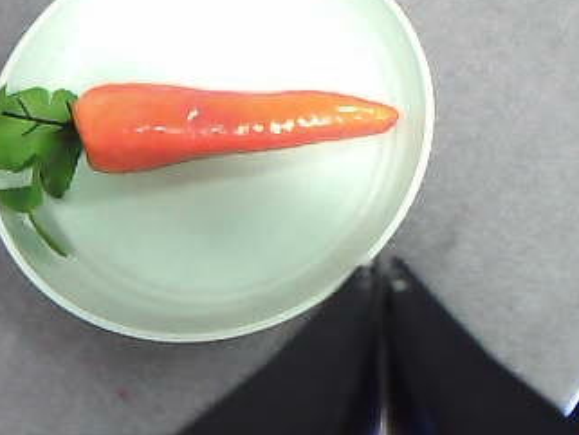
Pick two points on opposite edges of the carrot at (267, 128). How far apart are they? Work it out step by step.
Physical size ≈ 13.9 cm
Endpoints: (76, 128), (390, 128)
Size in the image = 390 − 76 = 314 px
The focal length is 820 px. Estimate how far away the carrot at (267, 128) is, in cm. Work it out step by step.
Distance from the camera = focal length × physical size / size in the image = 820 × 13.9 / 314 = 36.3 cm
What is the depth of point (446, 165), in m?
0.379
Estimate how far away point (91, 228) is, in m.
0.371
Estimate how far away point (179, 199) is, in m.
0.375
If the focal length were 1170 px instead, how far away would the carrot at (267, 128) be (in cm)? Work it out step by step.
Distance from the camera = focal length × physical size / size in the image = 1170 × 13.9 / 314 = 51.8 cm
